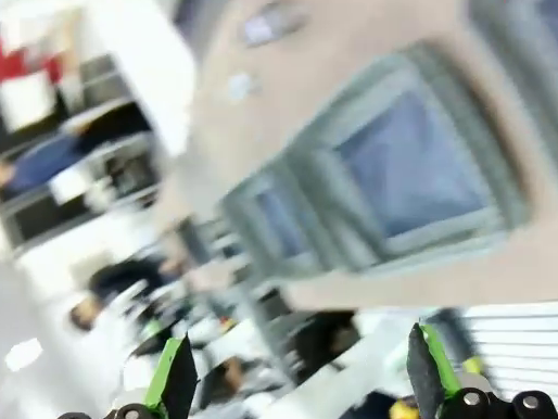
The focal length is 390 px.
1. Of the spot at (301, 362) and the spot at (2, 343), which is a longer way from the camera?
the spot at (2, 343)
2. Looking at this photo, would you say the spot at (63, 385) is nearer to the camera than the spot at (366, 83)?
no
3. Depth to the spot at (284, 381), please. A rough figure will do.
roughly 1.9 m
